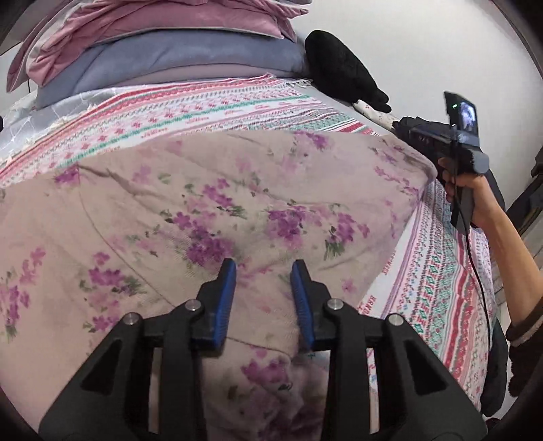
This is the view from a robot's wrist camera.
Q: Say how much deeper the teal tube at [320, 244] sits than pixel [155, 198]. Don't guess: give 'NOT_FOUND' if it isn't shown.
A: NOT_FOUND
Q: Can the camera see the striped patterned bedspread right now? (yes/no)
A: Yes
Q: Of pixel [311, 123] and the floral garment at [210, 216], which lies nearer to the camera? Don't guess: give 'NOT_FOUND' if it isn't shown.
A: The floral garment at [210, 216]
